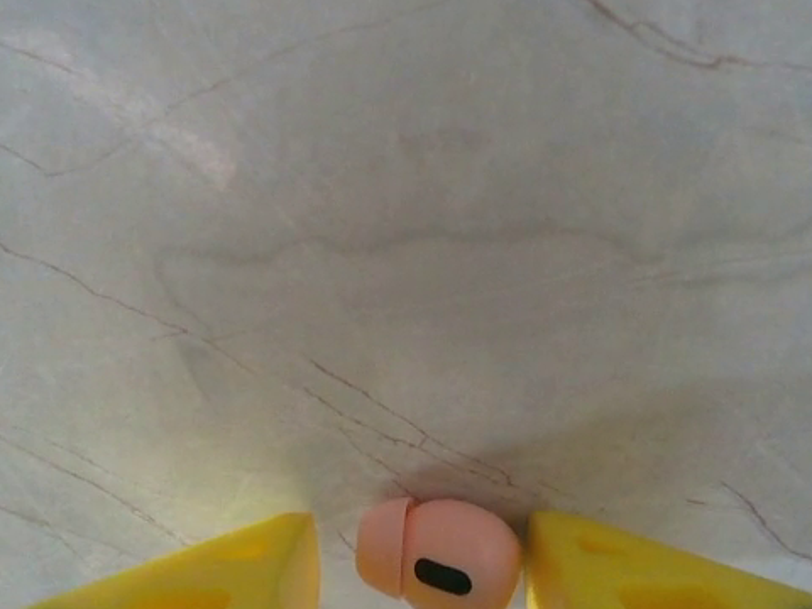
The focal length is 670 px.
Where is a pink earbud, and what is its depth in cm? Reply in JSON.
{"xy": [440, 555], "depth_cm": 8.2}
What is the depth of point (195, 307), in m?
0.075
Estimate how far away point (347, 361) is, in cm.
7.8
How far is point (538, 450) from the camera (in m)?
0.083
